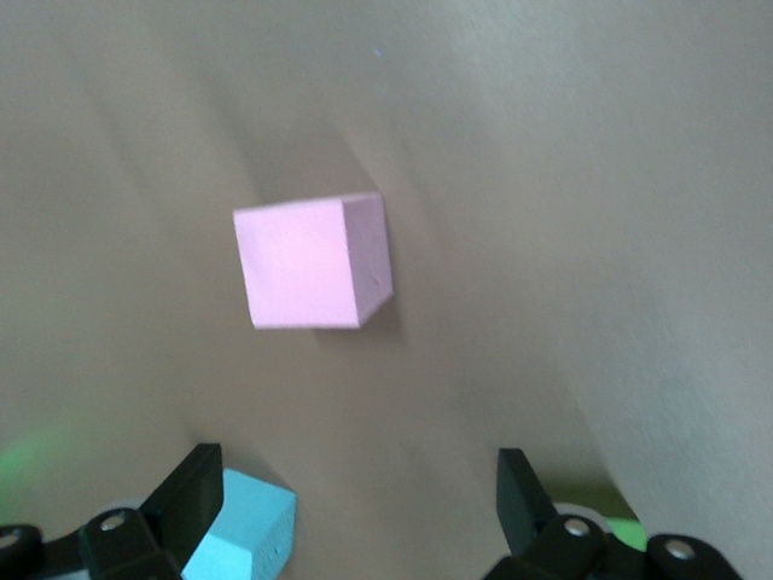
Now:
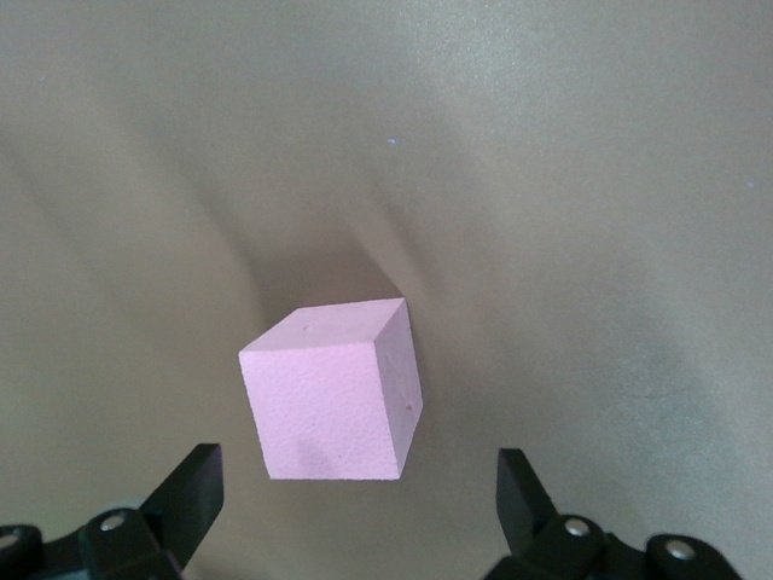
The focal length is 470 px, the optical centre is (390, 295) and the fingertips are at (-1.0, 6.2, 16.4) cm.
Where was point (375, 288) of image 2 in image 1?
[356, 183]
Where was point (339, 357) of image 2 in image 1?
[314, 215]
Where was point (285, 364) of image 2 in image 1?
[270, 221]
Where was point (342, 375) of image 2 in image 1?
[315, 231]
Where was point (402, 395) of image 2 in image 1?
[370, 268]
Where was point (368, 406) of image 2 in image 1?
[336, 259]
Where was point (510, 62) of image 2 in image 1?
out of view
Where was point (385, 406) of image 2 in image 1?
[350, 260]
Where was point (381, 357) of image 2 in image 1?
[349, 219]
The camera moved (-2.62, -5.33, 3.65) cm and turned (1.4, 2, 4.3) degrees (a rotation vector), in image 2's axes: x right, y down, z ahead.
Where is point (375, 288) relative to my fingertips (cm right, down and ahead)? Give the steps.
Match in image 1: (356, 183)
Lens distortion: small
Without the rotation = (356, 183) rotated by (-1.4, -2, -4.3) degrees = (332, 198)
Parallax in y = 198 − 288 = -90 px
Pixels from centre = 198 − 295 = -97 px
Depth = (focal length × move down − pixels from centre × move ahead) ÷ parallax = (470 × (-5.33) − (-97) × 3.65) ÷ (-90) = (-2505.1 − (-354.05)) ÷ (-90) = -2151.05 ÷ (-90) = 23.9 cm
Right of the camera = (x − centre x) × depth ÷ focal length = (375 − 390) × 23.9 ÷ 470 = -0.8 cm
Down from the camera = (y − centre y) × depth ÷ focal length = (288 − 295) × 23.9 ÷ 470 = -0.4 cm
From the fingertips = (right, down, depth) − fingertips = (-0.8, -0.4, 23.9) − (-1.0, 6.2, 16.4) = (0.2, -6.6, 7.5) cm
Would the fingertips close on that exact spot? no
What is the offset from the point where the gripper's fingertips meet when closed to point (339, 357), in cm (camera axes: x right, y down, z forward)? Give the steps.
Match in image 1: (314, 215)
Lens distortion: small
Without the rotation = (314, 215) rotated by (-1.4, -2, -4.3) degrees = (292, 233)
Parallax in y = 233 − 357 = -124 px
Pixels from centre = 233 − 295 = -62 px
Depth = (focal length × move down − pixels from centre × move ahead) ÷ parallax = (470 × (-5.33) − (-62) × 3.65) ÷ (-124) = (-2505.1 − (-226.3)) ÷ (-124) = -2278.8 ÷ (-124) = 18.4 cm
Right of the camera = (x − centre x) × depth ÷ focal length = (339 − 390) × 18.4 ÷ 470 = -2.0 cm
Down from the camera = (y − centre y) × depth ÷ focal length = (357 − 295) × 18.4 ÷ 470 = 2.4 cm
From the fingertips = (right, down, depth) − fingertips = (-2.0, 2.4, 18.4) − (-1.0, 6.2, 16.4) = (-1.0, -3.8, 2.0) cm
Would the fingertips close on that exact spot? no
